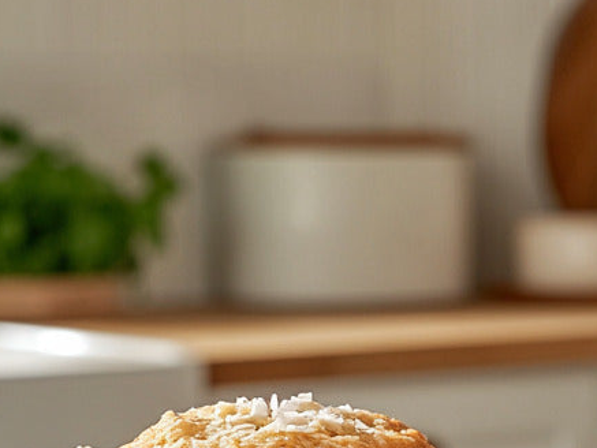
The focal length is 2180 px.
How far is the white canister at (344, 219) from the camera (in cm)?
304.3
